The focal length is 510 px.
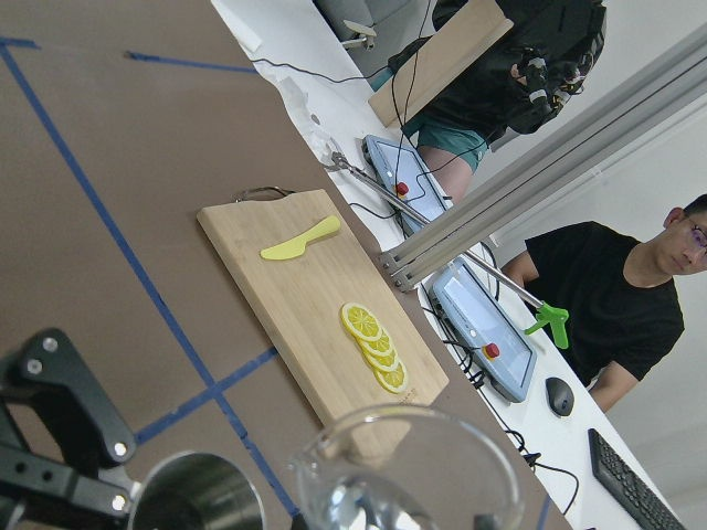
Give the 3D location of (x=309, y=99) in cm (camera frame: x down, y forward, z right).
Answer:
(-37.0, 115.5, -10.2)

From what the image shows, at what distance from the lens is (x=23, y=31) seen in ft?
1.74

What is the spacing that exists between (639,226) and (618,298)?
992 mm

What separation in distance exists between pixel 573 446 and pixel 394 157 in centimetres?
78.7

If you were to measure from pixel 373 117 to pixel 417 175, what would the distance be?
0.22 meters

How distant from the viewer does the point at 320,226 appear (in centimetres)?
67.8

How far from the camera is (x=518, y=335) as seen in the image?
1191mm

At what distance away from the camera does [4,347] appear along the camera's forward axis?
362 millimetres

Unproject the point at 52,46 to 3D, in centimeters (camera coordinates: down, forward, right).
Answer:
(-23.3, 54.7, -32.5)

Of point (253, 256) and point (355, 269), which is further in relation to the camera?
point (355, 269)

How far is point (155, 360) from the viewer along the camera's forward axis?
438 millimetres

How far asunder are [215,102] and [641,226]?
2.21 metres

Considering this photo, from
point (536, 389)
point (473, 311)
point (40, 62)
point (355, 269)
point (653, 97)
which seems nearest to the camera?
point (40, 62)

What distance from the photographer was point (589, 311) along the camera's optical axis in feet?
5.08

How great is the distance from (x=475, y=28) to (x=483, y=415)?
0.93 metres

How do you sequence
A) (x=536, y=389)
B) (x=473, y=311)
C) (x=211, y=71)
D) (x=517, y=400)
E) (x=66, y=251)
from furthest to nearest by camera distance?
1. (x=536, y=389)
2. (x=473, y=311)
3. (x=517, y=400)
4. (x=211, y=71)
5. (x=66, y=251)

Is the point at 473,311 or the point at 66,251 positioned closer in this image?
the point at 66,251

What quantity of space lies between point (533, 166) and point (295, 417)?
1.366 ft

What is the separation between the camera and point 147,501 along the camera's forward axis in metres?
0.21

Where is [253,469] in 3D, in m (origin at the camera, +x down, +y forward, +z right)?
(0.181, 0.448, -0.089)

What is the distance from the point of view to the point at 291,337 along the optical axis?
0.54 meters

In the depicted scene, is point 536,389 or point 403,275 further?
point 536,389

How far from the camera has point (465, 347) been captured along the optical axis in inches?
39.64
